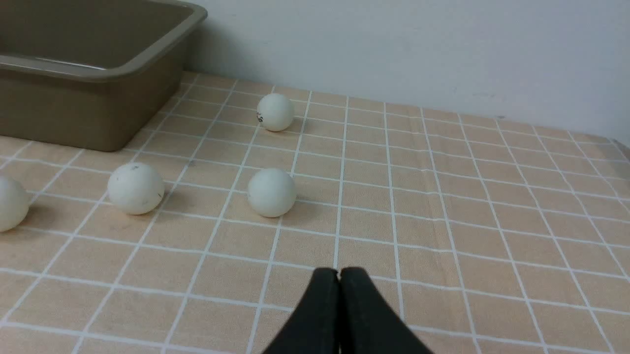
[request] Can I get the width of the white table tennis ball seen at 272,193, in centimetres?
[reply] 3.8 cm.
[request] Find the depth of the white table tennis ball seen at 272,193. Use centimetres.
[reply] 34.6 cm.
